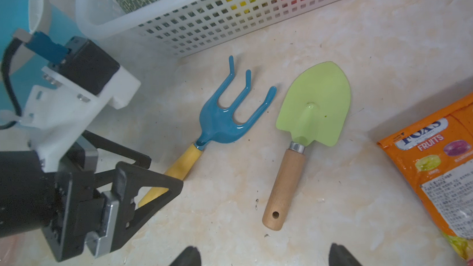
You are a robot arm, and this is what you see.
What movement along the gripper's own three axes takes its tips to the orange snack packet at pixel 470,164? 164 mm right, 1 mm up and 68 mm forward.
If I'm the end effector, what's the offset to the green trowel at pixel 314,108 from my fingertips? Head 53 mm right, 20 mm up and 140 mm forward.
